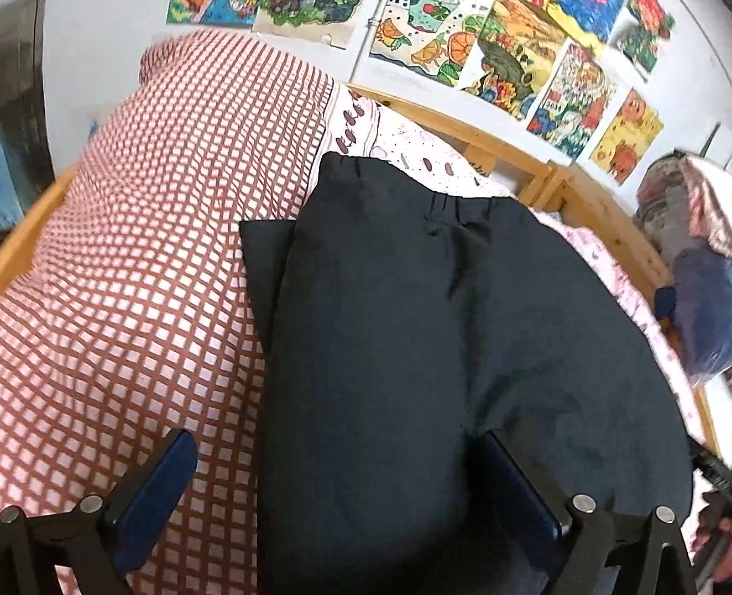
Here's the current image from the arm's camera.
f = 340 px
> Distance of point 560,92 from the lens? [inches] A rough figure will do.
32
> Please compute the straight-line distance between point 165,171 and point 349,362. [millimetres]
212
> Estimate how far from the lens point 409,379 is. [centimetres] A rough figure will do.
12
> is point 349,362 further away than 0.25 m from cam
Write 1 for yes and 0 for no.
0
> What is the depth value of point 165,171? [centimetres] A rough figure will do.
22
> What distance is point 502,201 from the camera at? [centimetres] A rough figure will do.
26
